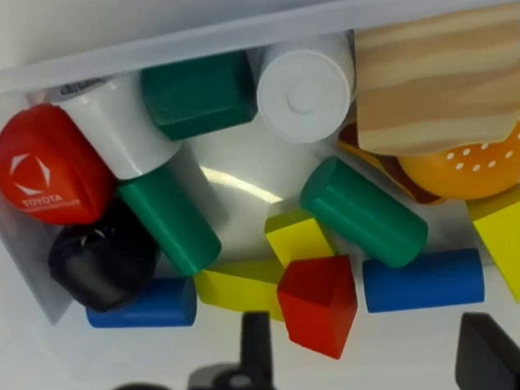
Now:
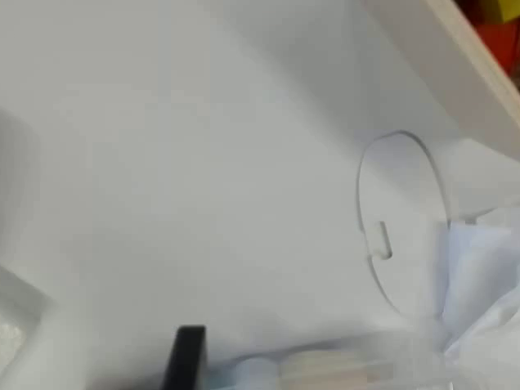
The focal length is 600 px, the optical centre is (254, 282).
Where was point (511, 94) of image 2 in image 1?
out of view
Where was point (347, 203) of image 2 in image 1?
out of view
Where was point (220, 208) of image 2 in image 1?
out of view
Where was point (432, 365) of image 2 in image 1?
out of view
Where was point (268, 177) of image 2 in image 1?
out of view
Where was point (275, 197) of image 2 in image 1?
out of view
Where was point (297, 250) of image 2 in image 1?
out of view
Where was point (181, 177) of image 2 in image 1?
out of view
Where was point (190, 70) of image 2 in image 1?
out of view
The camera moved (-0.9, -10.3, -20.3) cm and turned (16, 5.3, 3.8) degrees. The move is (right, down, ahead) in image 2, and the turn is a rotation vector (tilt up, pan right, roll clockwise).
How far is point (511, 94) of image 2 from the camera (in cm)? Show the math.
Match in image 1: out of view, so can't triangulate
Depth ≈ 28.9 cm
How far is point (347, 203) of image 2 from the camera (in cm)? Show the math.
Match in image 1: out of view, so can't triangulate
Depth ≈ 44.6 cm
